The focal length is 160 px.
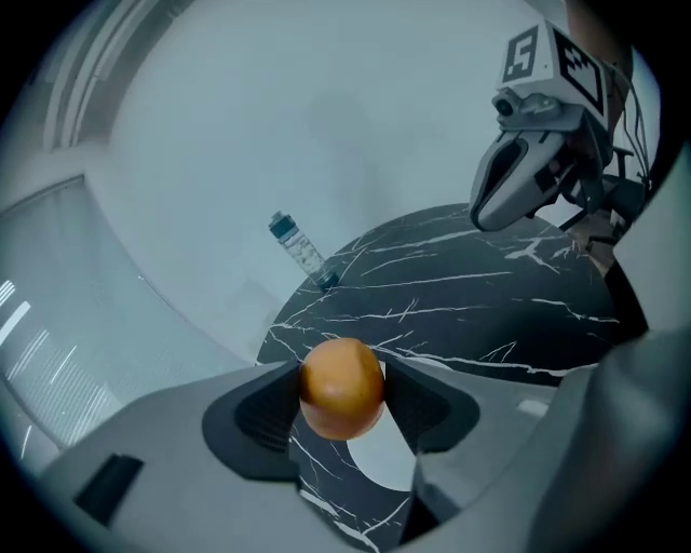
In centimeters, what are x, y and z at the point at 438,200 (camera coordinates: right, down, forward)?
(37.8, -31.2, 57.0)

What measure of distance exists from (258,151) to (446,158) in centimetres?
78.7

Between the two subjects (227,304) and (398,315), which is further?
(227,304)

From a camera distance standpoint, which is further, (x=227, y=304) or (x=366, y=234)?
(x=227, y=304)

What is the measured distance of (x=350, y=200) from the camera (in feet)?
2.273

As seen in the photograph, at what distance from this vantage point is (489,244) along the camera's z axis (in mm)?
260

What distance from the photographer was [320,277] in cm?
50.2

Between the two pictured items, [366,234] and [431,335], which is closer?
[431,335]

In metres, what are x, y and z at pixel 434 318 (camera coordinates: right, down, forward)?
(0.141, 0.064, 0.235)

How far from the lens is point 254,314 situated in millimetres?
1004

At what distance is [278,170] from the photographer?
0.622 metres

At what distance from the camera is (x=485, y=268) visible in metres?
0.235

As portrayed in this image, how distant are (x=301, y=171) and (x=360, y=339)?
70.6cm

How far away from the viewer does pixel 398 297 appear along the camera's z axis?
1.025 ft

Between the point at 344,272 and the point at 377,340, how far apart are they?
0.295 meters

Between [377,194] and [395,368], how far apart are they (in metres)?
0.727

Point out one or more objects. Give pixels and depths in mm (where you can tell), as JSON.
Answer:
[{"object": "orange fruit", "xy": [341, 388], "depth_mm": 77}, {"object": "white plate", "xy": [381, 461]}]

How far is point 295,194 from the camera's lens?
683mm
